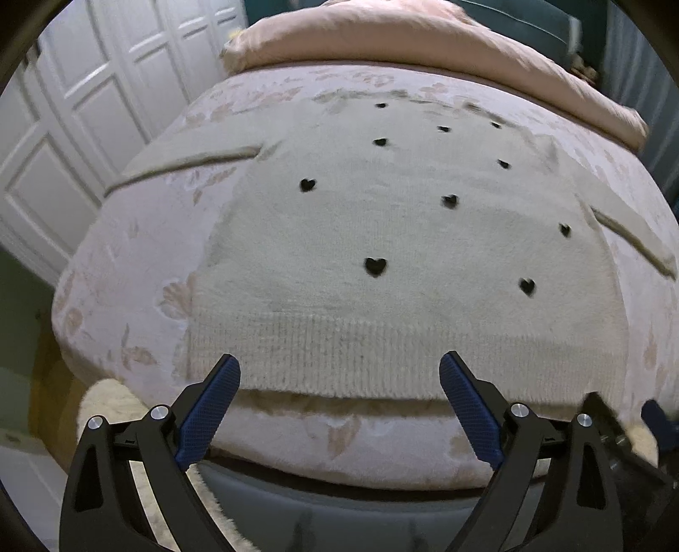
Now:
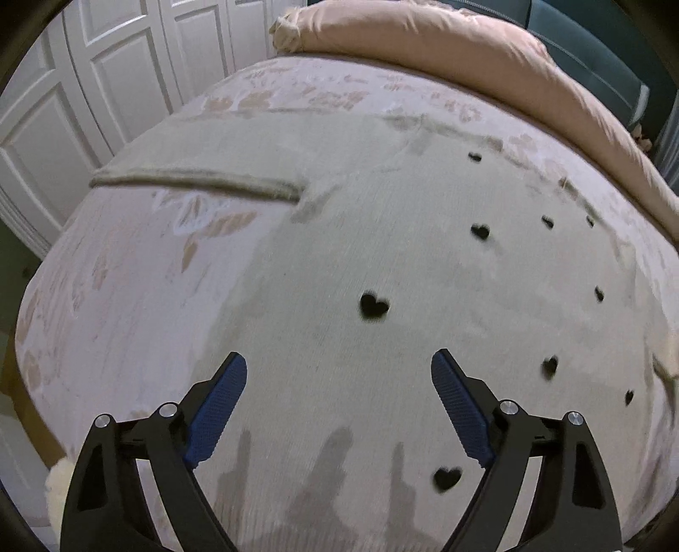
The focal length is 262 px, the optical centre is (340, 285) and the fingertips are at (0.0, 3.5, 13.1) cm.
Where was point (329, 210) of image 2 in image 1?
[278, 152]
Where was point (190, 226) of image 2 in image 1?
[195, 184]
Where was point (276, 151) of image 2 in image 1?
[240, 134]
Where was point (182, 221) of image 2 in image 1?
[189, 183]
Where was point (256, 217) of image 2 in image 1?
[236, 169]
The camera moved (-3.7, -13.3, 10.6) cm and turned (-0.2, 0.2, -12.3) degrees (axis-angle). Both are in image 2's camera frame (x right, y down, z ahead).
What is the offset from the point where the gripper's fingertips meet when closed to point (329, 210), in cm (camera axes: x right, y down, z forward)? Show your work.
In image 1: (278, 152)
Lens distortion: too large to triangulate
Estimated depth ≈ 21.7 cm
Right of the camera ≈ -0.9 cm
Down from the camera ≈ -6.4 cm
From the fingertips = (right, down, depth) − fingertips = (-0.9, -6.4, 21.7) − (0.0, 3.5, 13.1) = (-0.9, -9.9, 8.6) cm
Would closing now pinch that exact spot? no
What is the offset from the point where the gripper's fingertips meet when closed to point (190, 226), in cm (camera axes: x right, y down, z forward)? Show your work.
In image 1: (195, 184)
Lens distortion: too large to triangulate
Estimated depth ≈ 20.2 cm
Right of the camera ≈ -13.5 cm
Down from the camera ≈ -5.2 cm
From the fingertips = (right, down, depth) − fingertips = (-13.5, -5.2, 20.2) − (0.0, 3.5, 13.1) = (-13.5, -8.7, 7.1) cm
Would closing now pinch that exact spot? no
